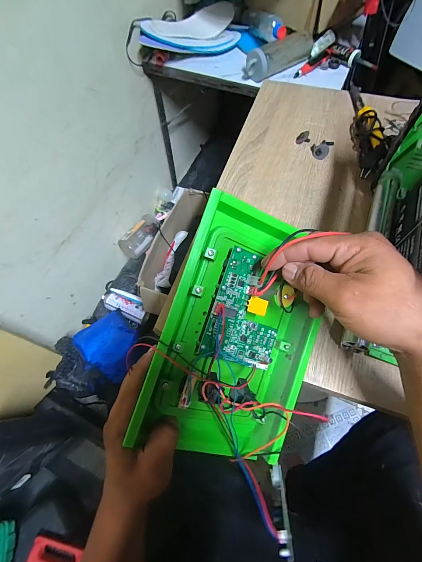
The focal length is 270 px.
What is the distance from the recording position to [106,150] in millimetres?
862

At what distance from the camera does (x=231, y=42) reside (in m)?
0.846

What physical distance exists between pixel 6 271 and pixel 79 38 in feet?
1.923

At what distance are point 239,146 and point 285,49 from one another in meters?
0.486

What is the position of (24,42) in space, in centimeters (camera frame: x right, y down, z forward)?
(-36.8, -47.1, 53.6)

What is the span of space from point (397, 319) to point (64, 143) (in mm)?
819

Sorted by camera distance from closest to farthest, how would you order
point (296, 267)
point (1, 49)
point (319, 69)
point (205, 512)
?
1. point (296, 267)
2. point (205, 512)
3. point (1, 49)
4. point (319, 69)

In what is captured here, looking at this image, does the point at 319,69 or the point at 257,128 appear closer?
the point at 257,128

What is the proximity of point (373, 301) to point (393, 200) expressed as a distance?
278 millimetres

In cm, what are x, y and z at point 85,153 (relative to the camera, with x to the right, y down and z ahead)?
(-36.3, -36.9, 79.0)

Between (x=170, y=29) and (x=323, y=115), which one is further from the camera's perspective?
(x=170, y=29)

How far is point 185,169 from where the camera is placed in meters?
1.361

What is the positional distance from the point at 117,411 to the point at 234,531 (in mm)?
255

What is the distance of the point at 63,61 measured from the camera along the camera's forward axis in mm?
620

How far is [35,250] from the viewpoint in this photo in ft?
2.457

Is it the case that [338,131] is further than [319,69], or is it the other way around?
[319,69]

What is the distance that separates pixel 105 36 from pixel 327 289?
86.8 cm

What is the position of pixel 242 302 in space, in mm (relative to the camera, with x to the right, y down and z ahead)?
(33, 22, 282)

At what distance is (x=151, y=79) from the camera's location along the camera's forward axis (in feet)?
2.993

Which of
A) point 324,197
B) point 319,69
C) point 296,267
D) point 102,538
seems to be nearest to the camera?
point 296,267

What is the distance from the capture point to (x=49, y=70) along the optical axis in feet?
1.967

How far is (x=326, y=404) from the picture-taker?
977 mm

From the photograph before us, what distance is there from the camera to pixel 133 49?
0.795 m
